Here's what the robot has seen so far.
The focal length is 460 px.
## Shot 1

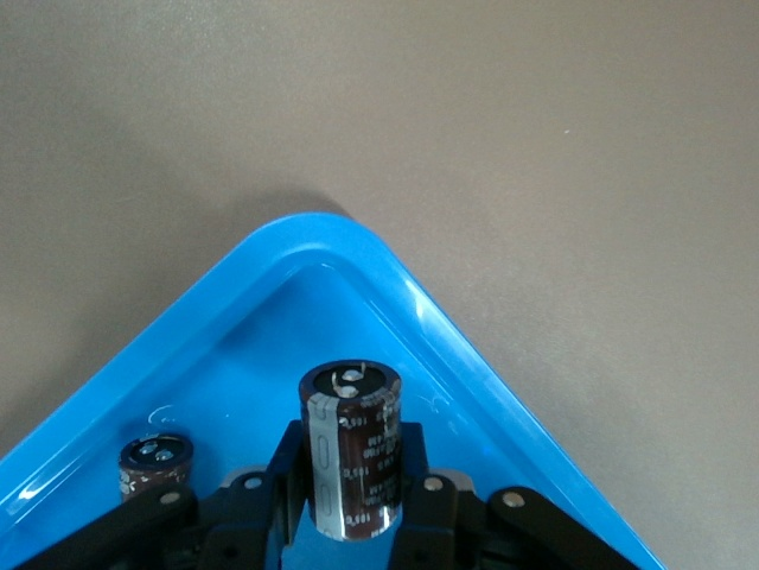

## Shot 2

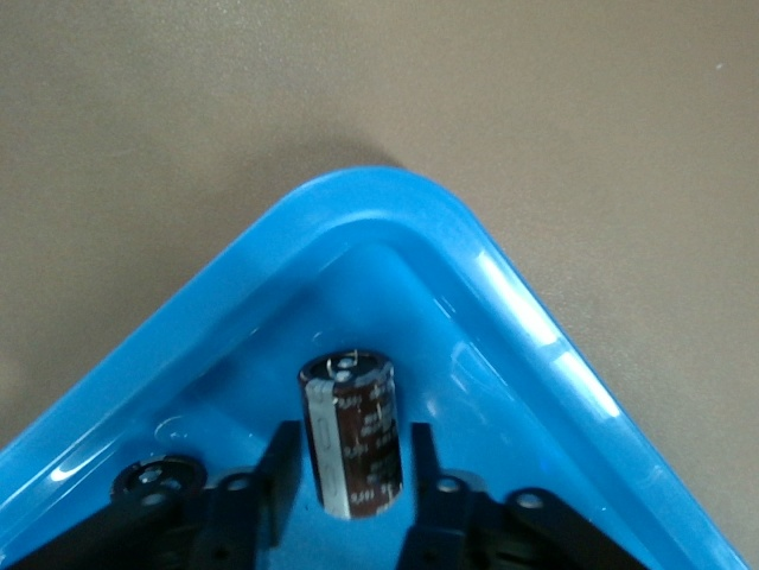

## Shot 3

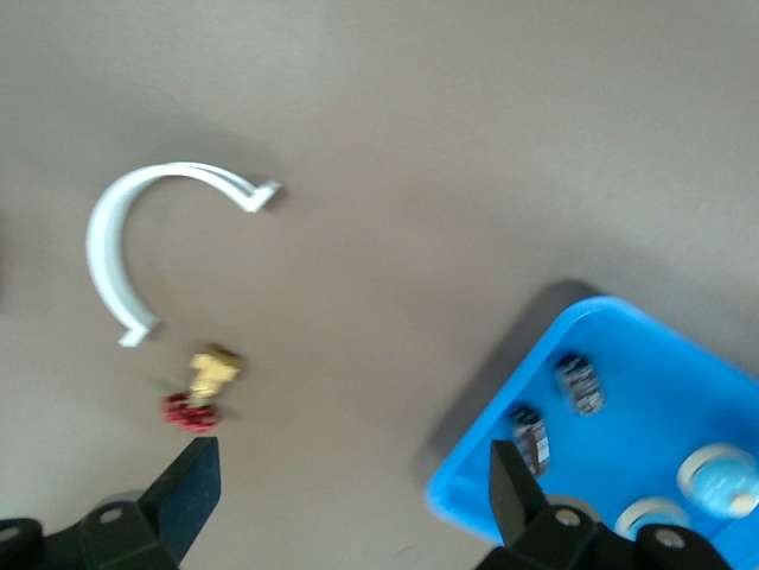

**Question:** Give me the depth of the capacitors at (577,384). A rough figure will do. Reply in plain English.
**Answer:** Approximately 16 inches.

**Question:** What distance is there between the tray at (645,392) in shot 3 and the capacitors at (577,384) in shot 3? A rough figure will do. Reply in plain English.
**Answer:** Close to 3 inches.

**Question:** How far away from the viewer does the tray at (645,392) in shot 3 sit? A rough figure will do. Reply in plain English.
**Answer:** Its depth is about 17 inches.

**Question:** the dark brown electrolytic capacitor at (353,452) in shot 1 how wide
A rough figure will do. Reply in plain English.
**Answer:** Roughly 1 inch.

